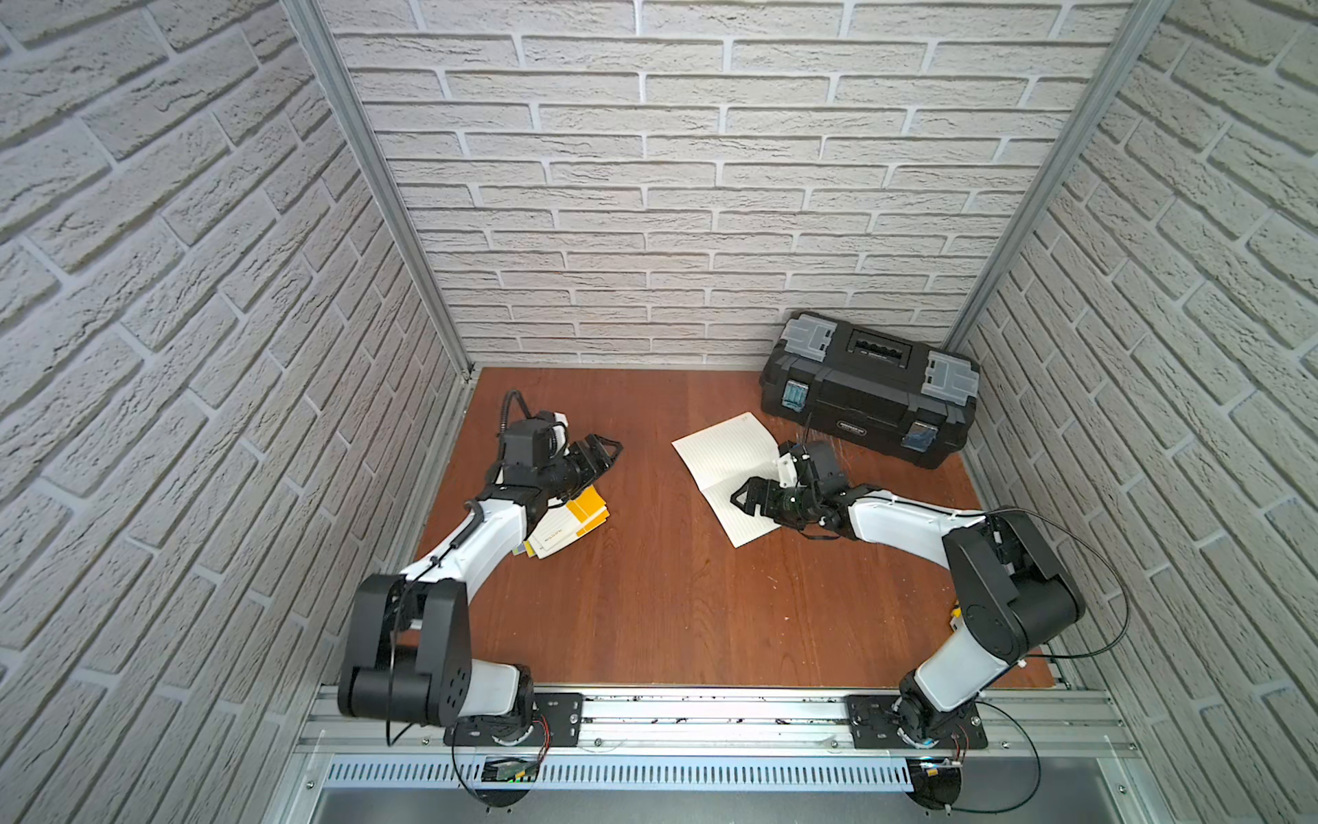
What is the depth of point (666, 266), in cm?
106.0
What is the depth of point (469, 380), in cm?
123.4
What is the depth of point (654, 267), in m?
1.06
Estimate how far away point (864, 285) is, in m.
1.10
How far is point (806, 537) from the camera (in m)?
0.81
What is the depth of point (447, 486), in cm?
102.4
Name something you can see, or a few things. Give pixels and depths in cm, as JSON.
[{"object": "black grey toolbox", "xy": [916, 401], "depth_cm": 94.4}]
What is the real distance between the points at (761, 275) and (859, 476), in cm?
47.5
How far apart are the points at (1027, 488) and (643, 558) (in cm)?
75.0
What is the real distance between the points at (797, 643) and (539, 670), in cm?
42.8
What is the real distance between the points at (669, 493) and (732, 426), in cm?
21.7
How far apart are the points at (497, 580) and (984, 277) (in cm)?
114.6
